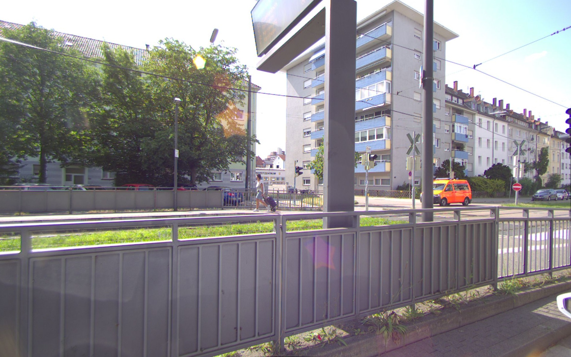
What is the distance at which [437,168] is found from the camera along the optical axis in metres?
40.6

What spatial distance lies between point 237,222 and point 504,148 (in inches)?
2640

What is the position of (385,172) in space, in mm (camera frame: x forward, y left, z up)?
(36948, -12346, 971)

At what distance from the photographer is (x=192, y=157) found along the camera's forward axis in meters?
23.1

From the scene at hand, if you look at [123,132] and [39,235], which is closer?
[39,235]

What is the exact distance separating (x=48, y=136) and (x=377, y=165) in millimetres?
31867

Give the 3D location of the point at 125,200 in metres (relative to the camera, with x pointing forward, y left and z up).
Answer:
(11.70, 6.46, -0.78)

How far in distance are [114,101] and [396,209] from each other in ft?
80.5

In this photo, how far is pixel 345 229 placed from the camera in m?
9.24

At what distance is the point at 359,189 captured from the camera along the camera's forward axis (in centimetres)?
3926

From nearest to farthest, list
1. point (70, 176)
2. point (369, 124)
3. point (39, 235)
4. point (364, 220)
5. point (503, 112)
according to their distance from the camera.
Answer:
1. point (39, 235)
2. point (364, 220)
3. point (70, 176)
4. point (369, 124)
5. point (503, 112)

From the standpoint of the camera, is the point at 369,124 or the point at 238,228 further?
the point at 369,124

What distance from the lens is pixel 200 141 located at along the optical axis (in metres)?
24.1

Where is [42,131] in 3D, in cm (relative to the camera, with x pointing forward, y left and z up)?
(1903, 1595, 306)

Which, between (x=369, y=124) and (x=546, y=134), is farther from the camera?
(x=546, y=134)

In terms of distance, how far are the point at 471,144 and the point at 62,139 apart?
56.7 metres

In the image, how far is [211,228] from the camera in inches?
356

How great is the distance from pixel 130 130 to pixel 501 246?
21252 millimetres

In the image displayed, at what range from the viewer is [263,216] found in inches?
465

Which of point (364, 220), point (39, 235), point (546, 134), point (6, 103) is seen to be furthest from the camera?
point (546, 134)

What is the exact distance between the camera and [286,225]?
993 cm

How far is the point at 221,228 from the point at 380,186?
31680mm

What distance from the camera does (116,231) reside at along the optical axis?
8264mm
